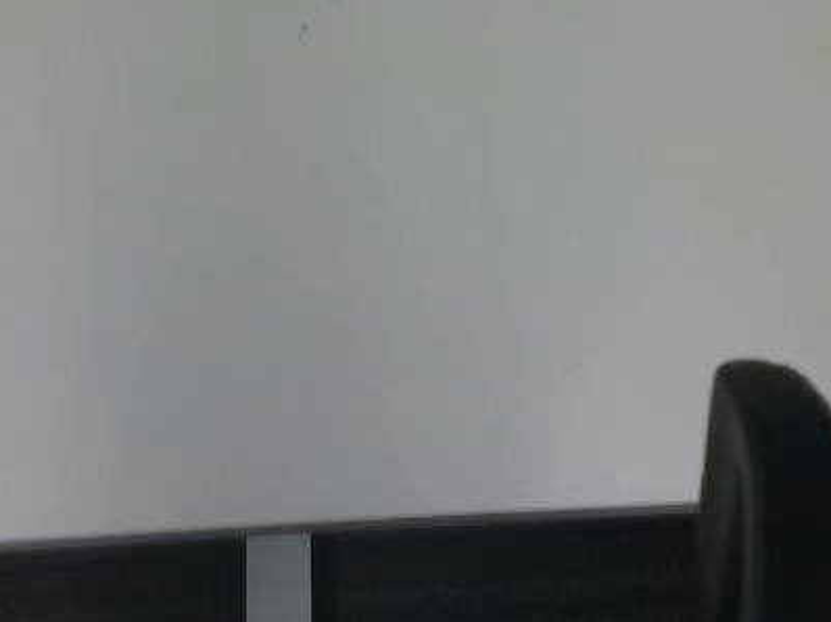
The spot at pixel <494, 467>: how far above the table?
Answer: about 0.0 cm
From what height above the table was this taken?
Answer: about 45.2 cm
